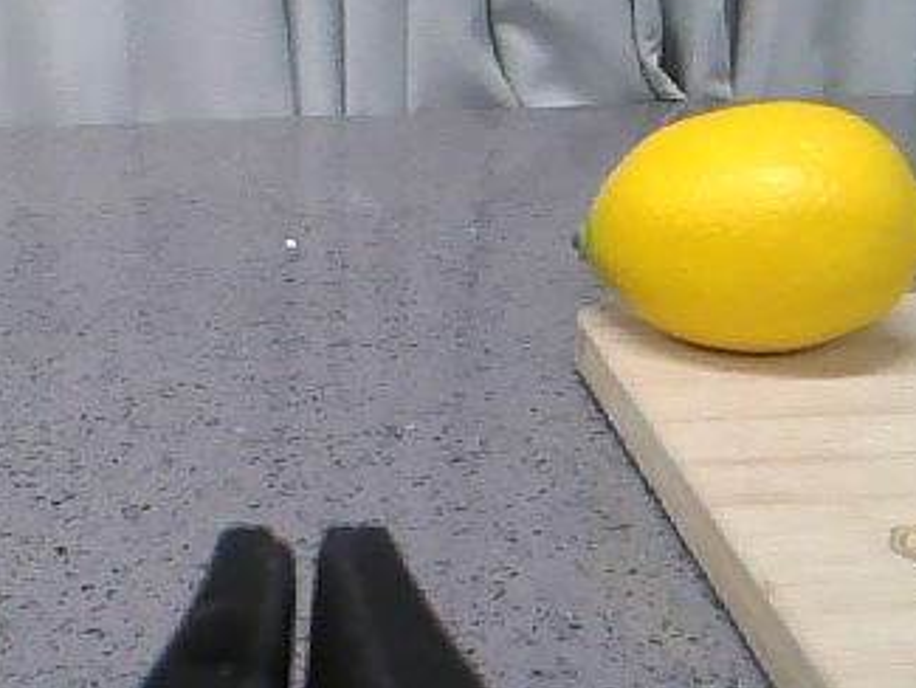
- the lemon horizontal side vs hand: Right.
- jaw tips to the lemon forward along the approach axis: 22.4 centimetres.
